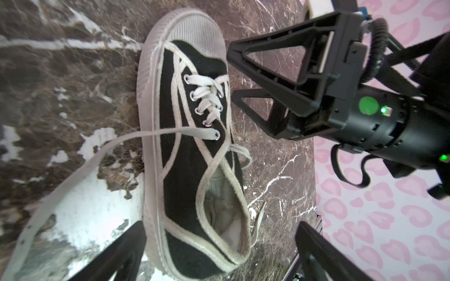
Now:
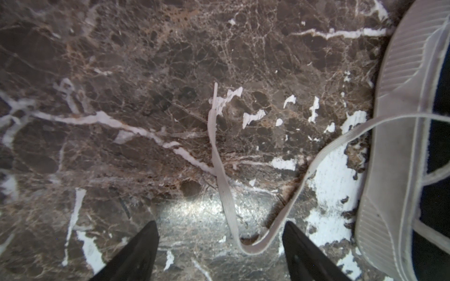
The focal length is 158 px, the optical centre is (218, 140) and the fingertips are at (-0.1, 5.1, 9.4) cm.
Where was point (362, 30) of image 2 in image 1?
[65, 41]
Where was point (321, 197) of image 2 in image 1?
[82, 240]
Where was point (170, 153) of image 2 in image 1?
out of view
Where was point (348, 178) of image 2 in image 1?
[118, 201]
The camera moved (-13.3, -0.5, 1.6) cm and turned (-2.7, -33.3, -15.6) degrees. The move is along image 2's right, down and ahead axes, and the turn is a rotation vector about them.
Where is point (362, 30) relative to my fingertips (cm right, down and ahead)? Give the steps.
In image 1: (65, 41)
Lens distortion: small
Corrected for the turn = (65, 41) rotated by (2.7, 33.3, 15.6) degrees = (209, 38)
Shift in x = 209 − 362 = -153 px
Pixels from centre = 209 − 218 = -9 px
Depth = (focal length × move right − pixels from centre × move ahead) ÷ shift = (158 × (-13.3) − (-9) × 1.6) ÷ (-153) = (-2101.4 − (-14.4)) ÷ (-153) = -2087 ÷ (-153) = 13.6 cm
Right of the camera ≈ 12.5 cm
Down from the camera ≈ -8.9 cm
Offset = (right, down, depth) − fingertips = (12.5, -8.9, 13.6) − (-0.1, 5.1, 9.4) = (12.6, -14.0, 4.2) cm
Between the fingers? no
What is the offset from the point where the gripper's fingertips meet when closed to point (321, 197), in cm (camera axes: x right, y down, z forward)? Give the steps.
In image 1: (82, 240)
Lens distortion: small
Corrected for the turn = (82, 240) rotated by (2.7, 33.3, 15.6) degrees = (184, 187)
Shift in x = 184 − 321 = -137 px
Pixels from centre = 184 − 218 = -34 px
Depth = (focal length × move right − pixels from centre × move ahead) ÷ shift = (158 × (-13.3) − (-34) × 1.6) ÷ (-137) = (-2101.4 − (-54.4)) ÷ (-137) = -2047 ÷ (-137) = 14.9 cm
Right of the camera ≈ 9.8 cm
Down from the camera ≈ 5.1 cm
Offset = (right, down, depth) − fingertips = (9.8, 5.1, 14.9) − (-0.1, 5.1, 9.4) = (9.9, 0.0, 5.5) cm
Between the fingers? no
